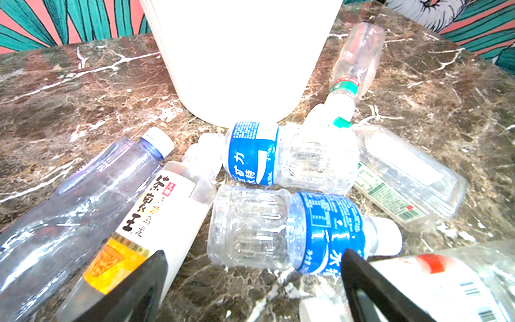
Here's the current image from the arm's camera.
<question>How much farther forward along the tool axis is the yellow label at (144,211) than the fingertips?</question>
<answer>Roughly 45 millimetres.</answer>
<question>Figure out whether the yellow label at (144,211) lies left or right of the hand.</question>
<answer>Left.</answer>
